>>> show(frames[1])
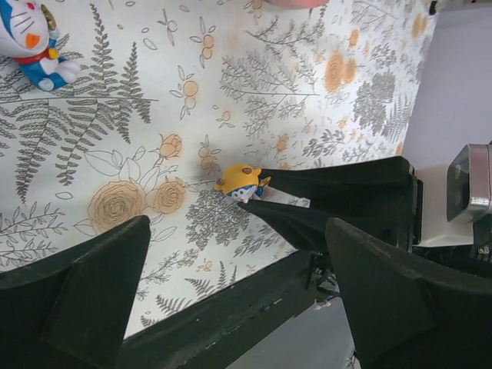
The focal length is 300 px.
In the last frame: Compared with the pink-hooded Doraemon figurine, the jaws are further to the right in the image.
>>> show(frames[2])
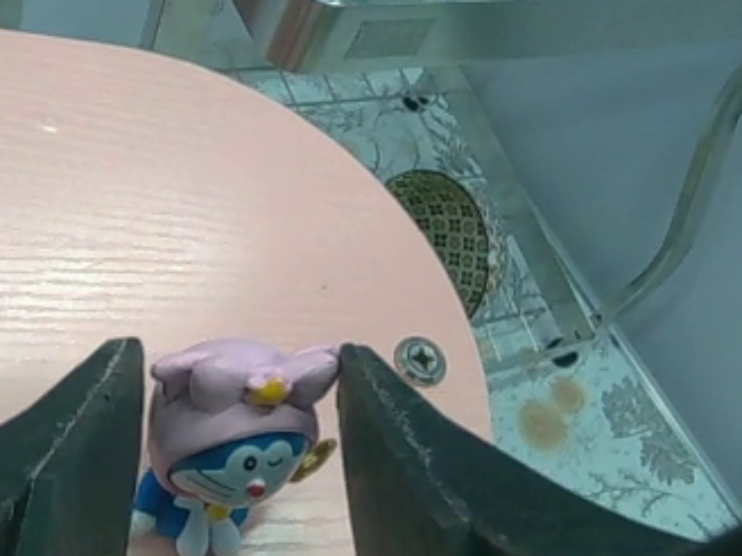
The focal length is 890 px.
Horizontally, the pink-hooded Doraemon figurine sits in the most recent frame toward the left.
